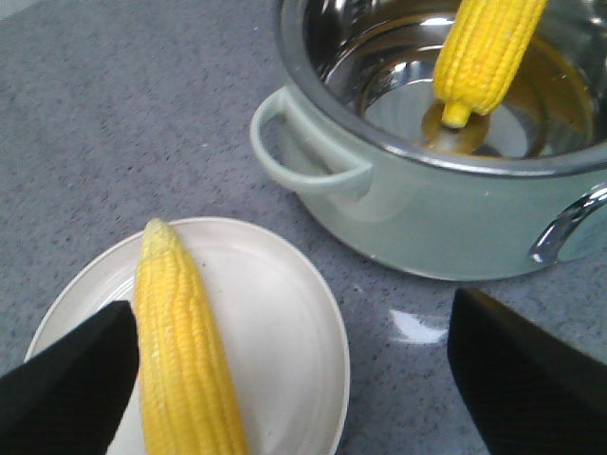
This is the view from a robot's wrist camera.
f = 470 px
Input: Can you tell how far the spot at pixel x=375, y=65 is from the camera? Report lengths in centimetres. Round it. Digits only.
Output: 39
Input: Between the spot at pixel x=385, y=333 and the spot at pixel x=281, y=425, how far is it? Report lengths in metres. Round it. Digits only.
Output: 0.09
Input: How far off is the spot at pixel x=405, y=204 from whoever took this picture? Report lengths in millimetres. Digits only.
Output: 244
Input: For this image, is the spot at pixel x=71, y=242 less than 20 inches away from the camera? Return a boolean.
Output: True
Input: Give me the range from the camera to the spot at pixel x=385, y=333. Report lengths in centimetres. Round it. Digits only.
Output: 31
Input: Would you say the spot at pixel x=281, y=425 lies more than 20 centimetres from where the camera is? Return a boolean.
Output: True
